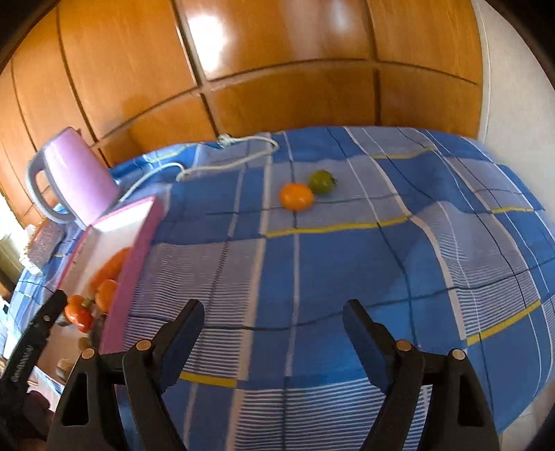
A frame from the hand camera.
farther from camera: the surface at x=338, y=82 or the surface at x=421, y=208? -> surface at x=338, y=82
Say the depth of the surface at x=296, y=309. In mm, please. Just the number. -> 168
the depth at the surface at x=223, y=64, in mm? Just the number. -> 329
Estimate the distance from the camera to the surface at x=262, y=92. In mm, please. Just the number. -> 384
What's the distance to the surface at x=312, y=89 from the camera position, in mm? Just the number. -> 373
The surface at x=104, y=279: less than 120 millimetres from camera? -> no
